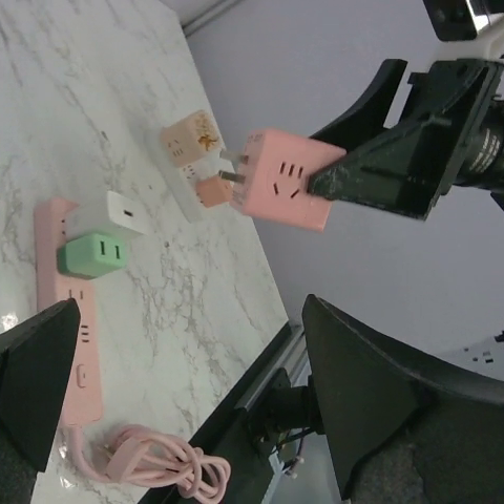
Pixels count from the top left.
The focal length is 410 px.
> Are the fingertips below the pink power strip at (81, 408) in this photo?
No.
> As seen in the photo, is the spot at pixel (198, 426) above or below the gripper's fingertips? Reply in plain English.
The spot at pixel (198, 426) appears below the gripper's fingertips in the photo.
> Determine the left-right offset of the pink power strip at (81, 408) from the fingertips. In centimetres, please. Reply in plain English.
Lining my fingers up with the pink power strip at (81, 408) takes a sideways move of 9cm left.
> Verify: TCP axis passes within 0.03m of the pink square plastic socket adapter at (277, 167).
no
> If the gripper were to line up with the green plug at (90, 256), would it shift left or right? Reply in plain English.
For alignment with the green plug at (90, 256), the direction of travel is left.
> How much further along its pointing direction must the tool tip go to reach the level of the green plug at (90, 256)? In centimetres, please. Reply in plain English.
The forward distance from the fingertips along the tool axis to the green plug at (90, 256) is 13cm.
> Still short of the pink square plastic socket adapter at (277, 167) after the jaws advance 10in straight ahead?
no
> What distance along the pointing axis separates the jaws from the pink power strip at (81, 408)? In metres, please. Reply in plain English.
The gripper's remaining advance to be level with the pink power strip at (81, 408) is 0.03m.
